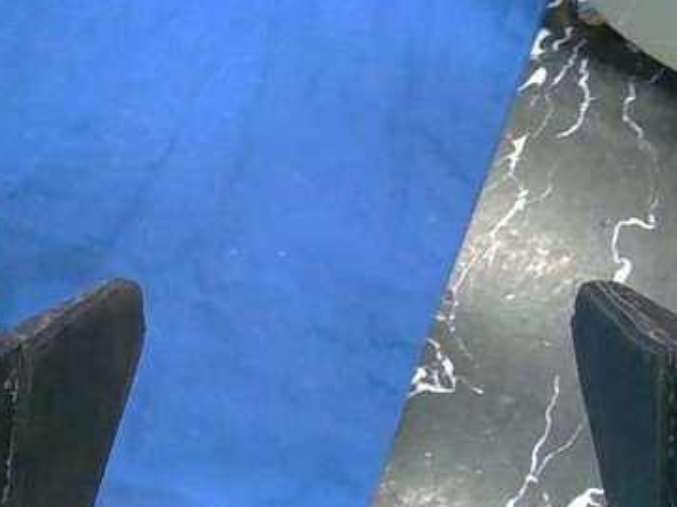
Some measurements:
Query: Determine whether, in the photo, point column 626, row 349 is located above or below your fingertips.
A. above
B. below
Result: B. below
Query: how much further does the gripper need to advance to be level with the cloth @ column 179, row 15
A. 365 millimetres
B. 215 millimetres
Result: B. 215 millimetres
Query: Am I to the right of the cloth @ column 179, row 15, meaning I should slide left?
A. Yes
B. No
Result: A. Yes
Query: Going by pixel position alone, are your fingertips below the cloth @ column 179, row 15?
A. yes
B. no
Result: A. yes
